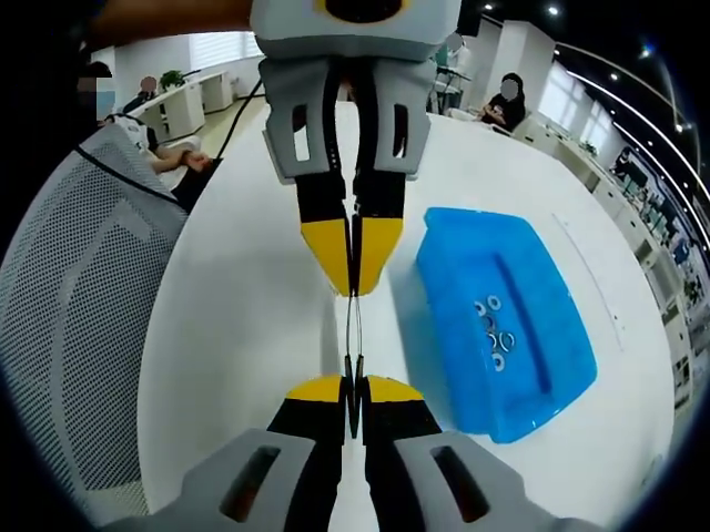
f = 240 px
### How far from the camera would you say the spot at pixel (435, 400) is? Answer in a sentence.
From where the picture was taken, the spot at pixel (435, 400) is about 13 centimeters away.

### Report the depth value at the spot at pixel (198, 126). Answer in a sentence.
The depth at the spot at pixel (198, 126) is 223 centimeters.

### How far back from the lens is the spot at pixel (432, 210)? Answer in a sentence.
The spot at pixel (432, 210) lies at roughly 17 centimeters from the camera.

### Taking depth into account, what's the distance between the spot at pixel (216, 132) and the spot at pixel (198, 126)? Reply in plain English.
Straight-line distance, the spot at pixel (216, 132) to the spot at pixel (198, 126): 57 centimeters.

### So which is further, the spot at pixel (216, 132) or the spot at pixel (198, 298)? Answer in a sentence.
Given the spot at pixel (216, 132) and the spot at pixel (198, 298), the farther one from the lens is the spot at pixel (216, 132).

